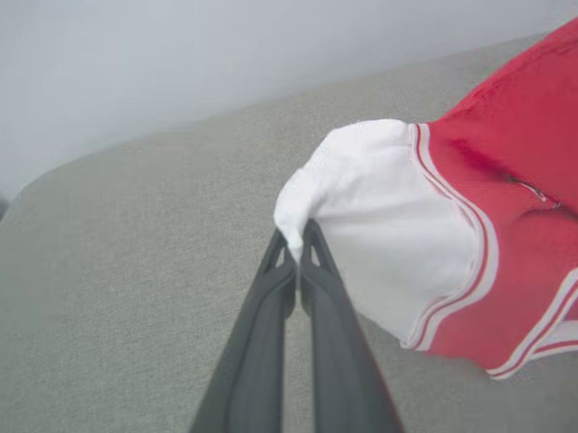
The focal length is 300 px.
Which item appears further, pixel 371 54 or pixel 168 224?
pixel 371 54

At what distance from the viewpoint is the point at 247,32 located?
539 millimetres

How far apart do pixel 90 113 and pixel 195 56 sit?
241mm

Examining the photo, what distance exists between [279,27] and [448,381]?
601mm

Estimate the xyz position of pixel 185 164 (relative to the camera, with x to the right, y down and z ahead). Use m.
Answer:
(-0.133, -0.068, 0.388)

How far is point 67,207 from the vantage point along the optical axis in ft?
1.269

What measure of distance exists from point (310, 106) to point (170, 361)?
350 mm

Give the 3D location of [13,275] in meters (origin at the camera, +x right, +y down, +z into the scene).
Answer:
(-0.311, 0.066, 0.341)

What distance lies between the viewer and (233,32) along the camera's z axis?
53.4 centimetres

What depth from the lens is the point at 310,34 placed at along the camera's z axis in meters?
0.565

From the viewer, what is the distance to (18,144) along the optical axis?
604 mm

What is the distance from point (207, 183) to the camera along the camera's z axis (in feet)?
1.166

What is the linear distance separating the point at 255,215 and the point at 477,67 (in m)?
0.404

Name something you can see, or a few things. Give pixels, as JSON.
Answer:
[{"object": "white sleeve", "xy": [382, 228]}]

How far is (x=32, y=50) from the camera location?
48.6 cm

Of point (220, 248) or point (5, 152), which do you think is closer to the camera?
point (220, 248)

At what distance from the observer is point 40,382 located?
0.262m

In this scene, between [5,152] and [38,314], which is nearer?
[38,314]
